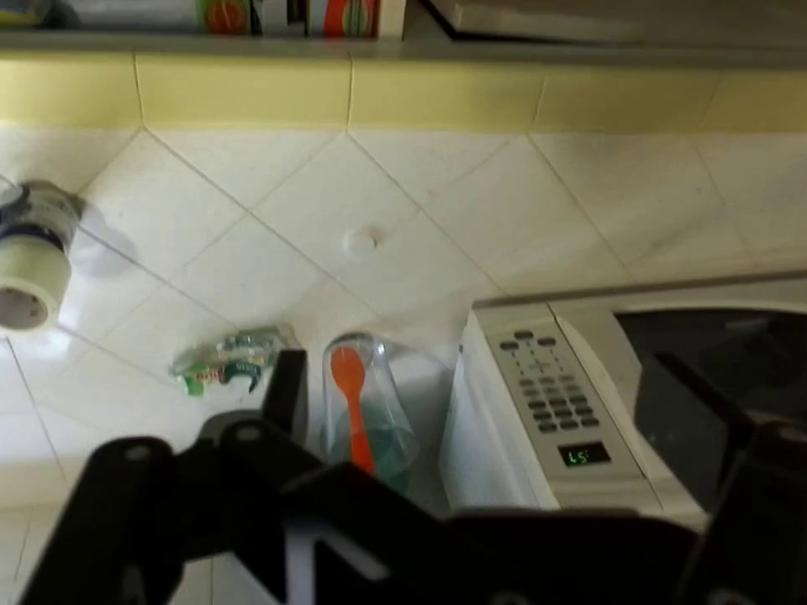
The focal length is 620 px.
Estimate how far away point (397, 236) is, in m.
0.574
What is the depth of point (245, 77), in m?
0.450
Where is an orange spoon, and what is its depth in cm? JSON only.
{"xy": [346, 366], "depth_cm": 63.3}
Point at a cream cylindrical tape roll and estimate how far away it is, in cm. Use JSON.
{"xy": [18, 292], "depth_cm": 43.4}
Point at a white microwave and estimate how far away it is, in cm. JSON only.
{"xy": [545, 450], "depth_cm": 48.9}
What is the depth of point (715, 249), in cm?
65.1
